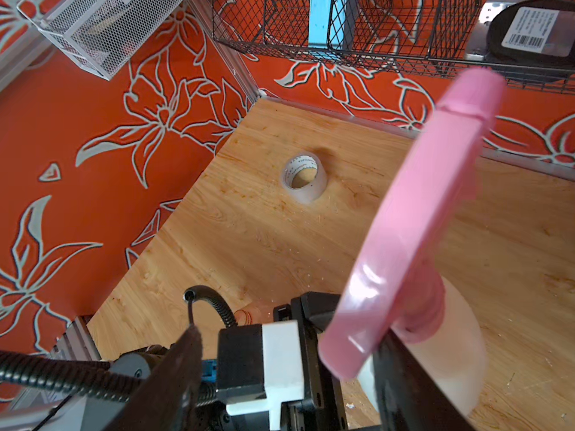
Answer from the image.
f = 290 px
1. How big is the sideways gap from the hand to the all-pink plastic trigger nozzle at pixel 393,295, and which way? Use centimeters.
right by 3
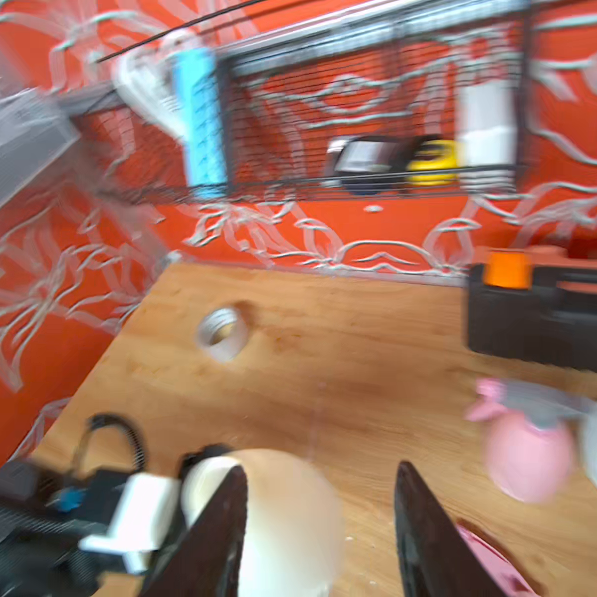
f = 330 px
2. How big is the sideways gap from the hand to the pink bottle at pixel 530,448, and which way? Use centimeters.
right by 20
